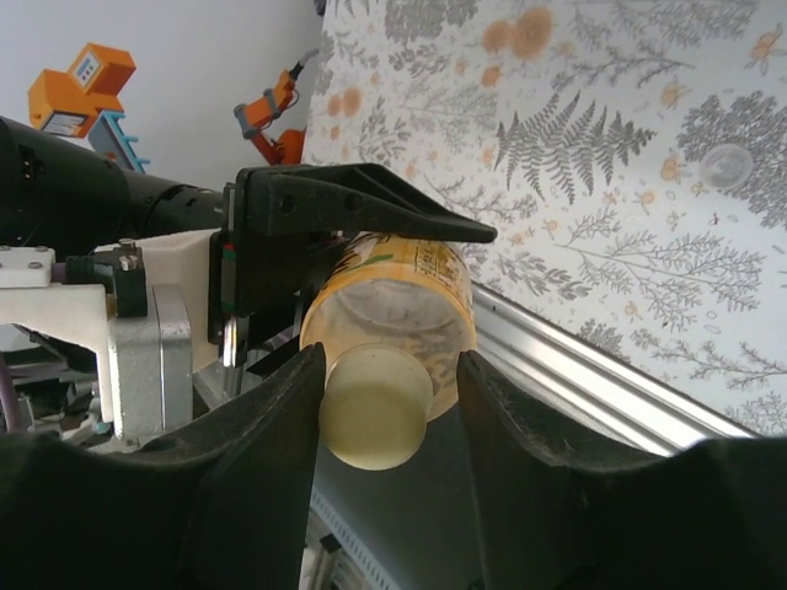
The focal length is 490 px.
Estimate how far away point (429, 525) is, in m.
0.632
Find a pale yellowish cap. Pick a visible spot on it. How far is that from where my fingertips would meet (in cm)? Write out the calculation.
Where the fingertips would meet: at (390, 355), depth ≈ 14.9 cm
Pale yellowish cap: at (373, 412), depth ≈ 12.5 cm
Forward = object depth - fingertip depth = 12.5 - 14.9 = -2.4 cm
Right of the fingertips ≈ -0.4 cm
Down from the fingertips ≈ 1.2 cm
Total distance = sqrt(forward^2 + right^2 + down^2) = sqrt((-2.4)^2 + (-0.4)^2 + 1.2^2) = 2.7 cm
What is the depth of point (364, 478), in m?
0.726
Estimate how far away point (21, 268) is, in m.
0.131
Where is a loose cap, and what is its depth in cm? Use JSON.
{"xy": [726, 166], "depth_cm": 36.1}
